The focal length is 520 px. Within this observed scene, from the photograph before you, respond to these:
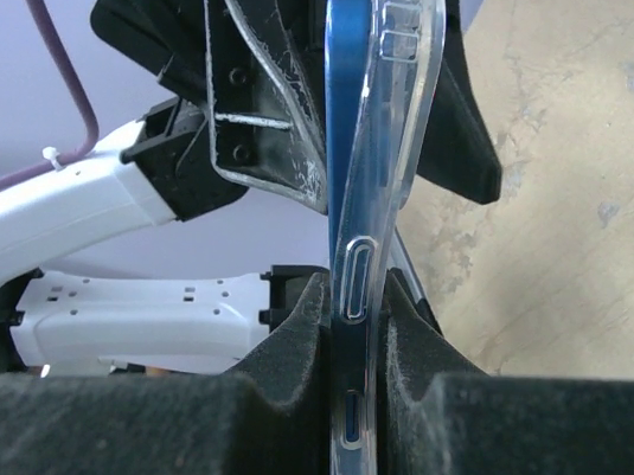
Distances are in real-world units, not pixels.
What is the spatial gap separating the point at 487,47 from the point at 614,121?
224 mm

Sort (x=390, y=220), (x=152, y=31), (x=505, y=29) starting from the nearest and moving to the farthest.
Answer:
(x=390, y=220) → (x=152, y=31) → (x=505, y=29)

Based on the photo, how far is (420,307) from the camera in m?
0.503

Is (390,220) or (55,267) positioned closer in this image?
(390,220)

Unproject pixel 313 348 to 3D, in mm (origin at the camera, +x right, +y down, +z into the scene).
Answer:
(0, 19, 89)

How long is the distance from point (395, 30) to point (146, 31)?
0.230 meters

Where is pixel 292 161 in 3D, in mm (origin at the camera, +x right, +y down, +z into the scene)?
(-8, -26, 180)

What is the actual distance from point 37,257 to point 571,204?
37.4 cm

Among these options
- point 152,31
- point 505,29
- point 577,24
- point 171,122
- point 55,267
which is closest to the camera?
point 152,31

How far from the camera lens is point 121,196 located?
333 mm

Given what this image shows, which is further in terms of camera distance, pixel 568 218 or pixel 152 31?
pixel 568 218

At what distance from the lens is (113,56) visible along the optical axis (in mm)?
598

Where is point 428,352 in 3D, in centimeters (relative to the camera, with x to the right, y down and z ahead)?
(1.9, 1.9, 8.6)

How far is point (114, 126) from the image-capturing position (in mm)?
643

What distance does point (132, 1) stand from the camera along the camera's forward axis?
263 millimetres

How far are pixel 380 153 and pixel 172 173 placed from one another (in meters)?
0.249

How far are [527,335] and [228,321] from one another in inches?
9.04

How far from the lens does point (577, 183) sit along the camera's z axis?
0.351 meters

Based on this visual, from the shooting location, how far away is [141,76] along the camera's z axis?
24.17 inches

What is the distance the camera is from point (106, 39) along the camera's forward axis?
290 mm

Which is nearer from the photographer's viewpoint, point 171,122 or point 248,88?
point 248,88

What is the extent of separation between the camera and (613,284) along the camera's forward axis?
0.987 ft

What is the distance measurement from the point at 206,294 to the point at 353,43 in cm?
37.0
